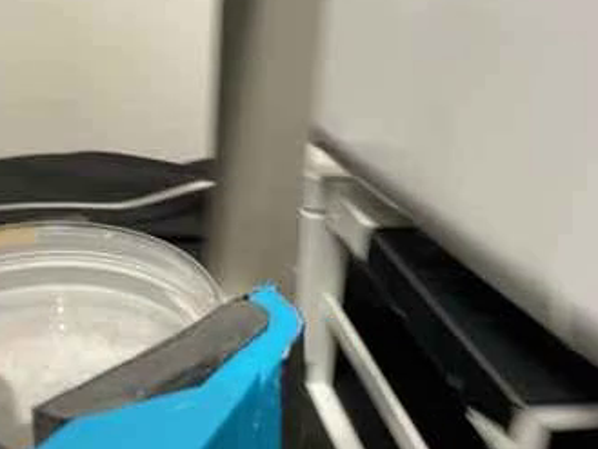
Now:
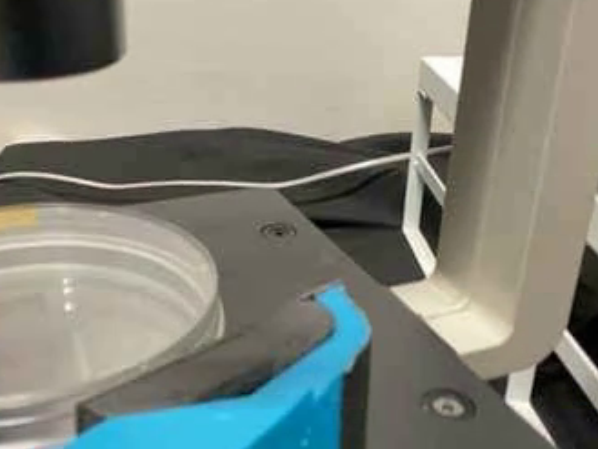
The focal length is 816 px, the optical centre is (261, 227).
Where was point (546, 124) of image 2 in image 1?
[266, 164]
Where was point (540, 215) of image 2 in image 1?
[267, 228]
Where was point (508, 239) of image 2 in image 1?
[249, 246]
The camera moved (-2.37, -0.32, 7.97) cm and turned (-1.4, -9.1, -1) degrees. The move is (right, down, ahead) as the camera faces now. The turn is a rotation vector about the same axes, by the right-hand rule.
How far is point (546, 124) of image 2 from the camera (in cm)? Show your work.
In image 1: (266, 164)
Lens distortion: small
Without the rotation = (266, 164) rotated by (1.4, 9.1, 1) degrees = (398, 144)
Disparity in x = 398 - 546 = -148 px
Pixels from centre = 398 - 261 = 137 px
Depth = (focal length · move right - pixels from centre · move ahead) / disparity = (816 · (-2.37) - 137 · 7.97) / (-148) = (-1933.92 - 1091.89) / (-148) = -3025.81 / (-148) = 20.4 cm
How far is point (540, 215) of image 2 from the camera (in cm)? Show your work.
In image 1: (267, 228)
Lens distortion: small
Without the rotation = (267, 228) rotated by (1.4, 9.1, 1) degrees = (398, 209)
Disparity in x = 398 - 540 = -142 px
Pixels from centre = 398 - 261 = 137 px
Depth = (focal length · move right - pixels from centre · move ahead) / disparity = (816 · (-2.37) - 137 · 7.97) / (-142) = (-1933.92 - 1091.89) / (-142) = -3025.81 / (-142) = 21.3 cm
